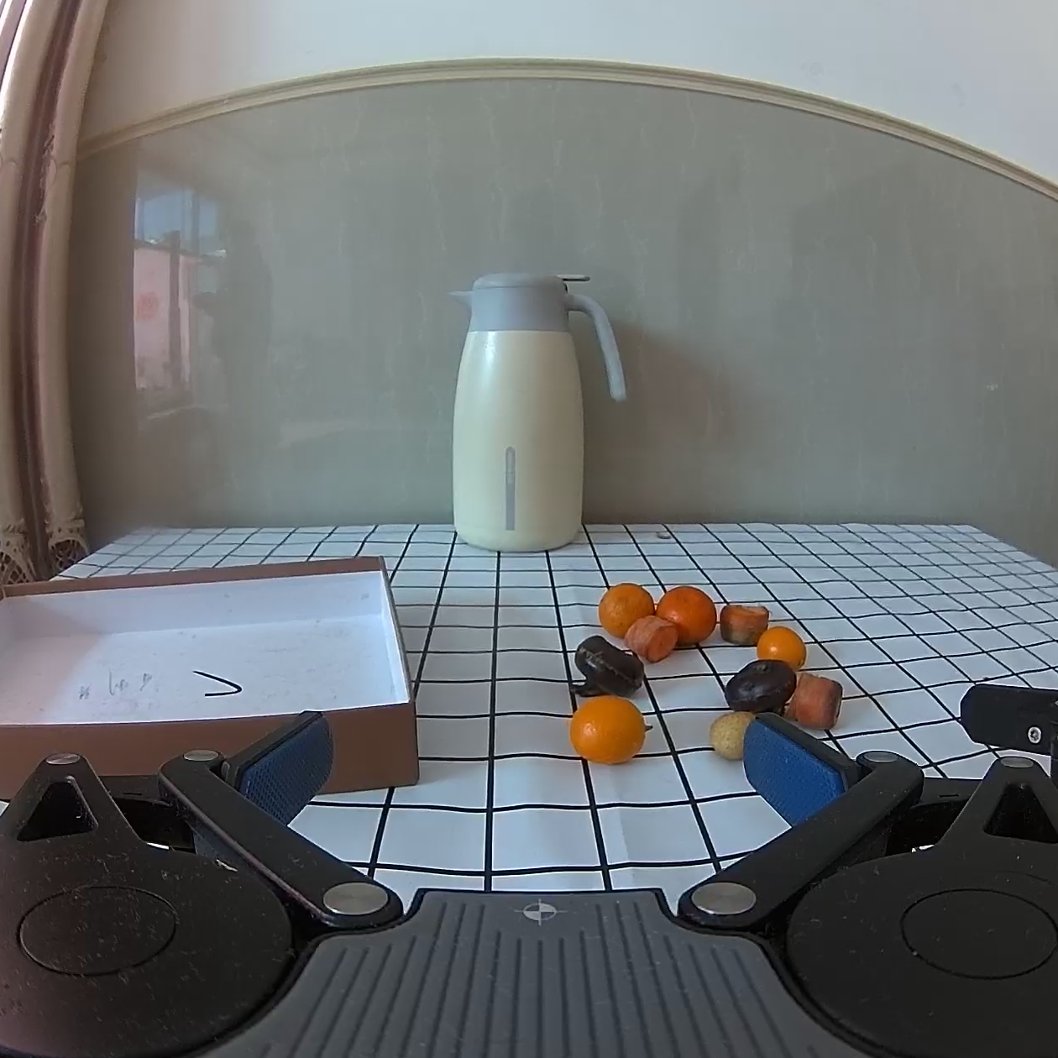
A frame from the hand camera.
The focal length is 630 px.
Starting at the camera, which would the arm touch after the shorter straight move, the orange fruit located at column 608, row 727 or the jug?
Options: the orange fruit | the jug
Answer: the orange fruit
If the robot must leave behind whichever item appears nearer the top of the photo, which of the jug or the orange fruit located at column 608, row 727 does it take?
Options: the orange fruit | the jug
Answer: the orange fruit
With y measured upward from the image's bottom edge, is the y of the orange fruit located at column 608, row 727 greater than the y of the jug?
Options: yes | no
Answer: no
